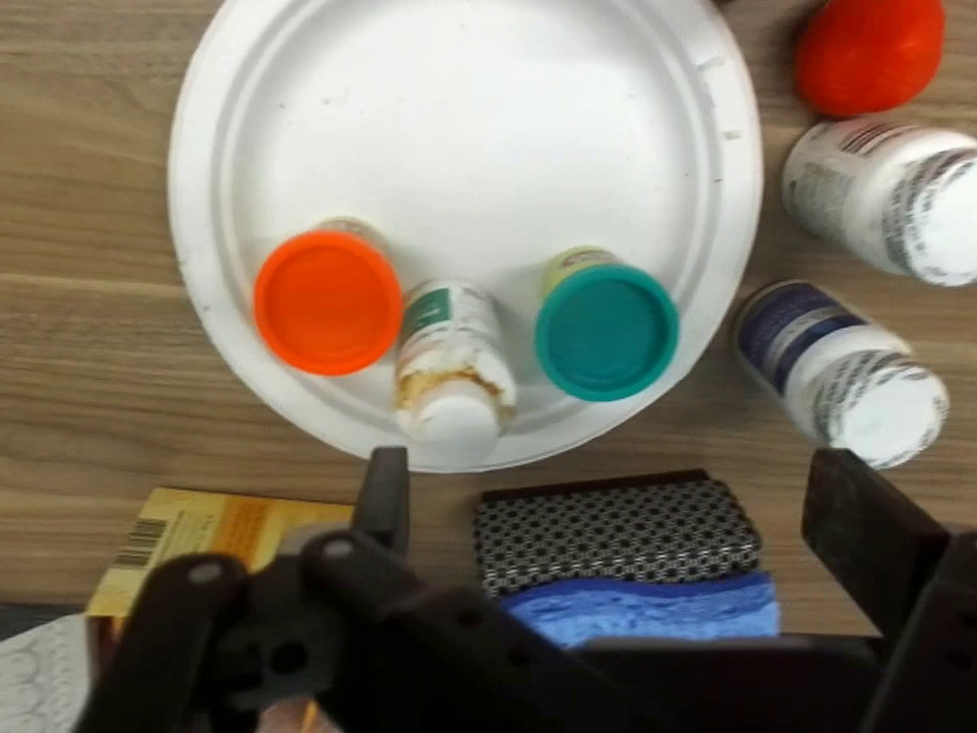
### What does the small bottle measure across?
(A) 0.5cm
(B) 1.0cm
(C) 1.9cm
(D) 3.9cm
D

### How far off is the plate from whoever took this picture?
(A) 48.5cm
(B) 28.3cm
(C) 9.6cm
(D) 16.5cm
B

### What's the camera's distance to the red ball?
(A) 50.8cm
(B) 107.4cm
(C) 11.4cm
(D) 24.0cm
D

